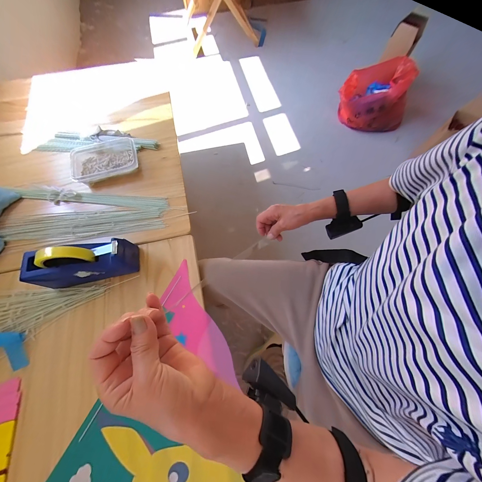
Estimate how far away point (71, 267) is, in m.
0.42
